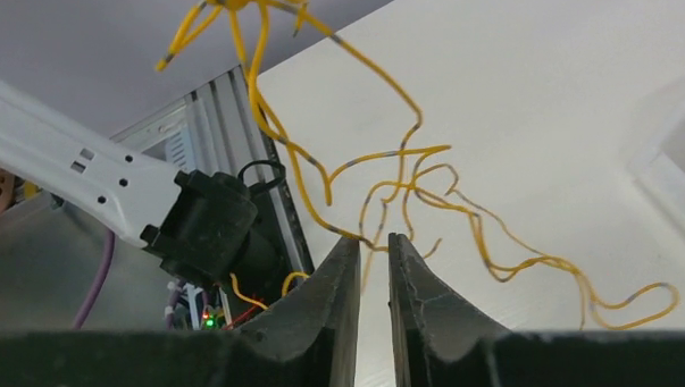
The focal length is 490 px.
Pixel (620, 32) lies at roughly 47.6 cm from the camera.
The camera's distance to pixel (164, 80) comes out to 67.8 cm.
The estimated depth of pixel (32, 199) from the camera is 70.7 cm.
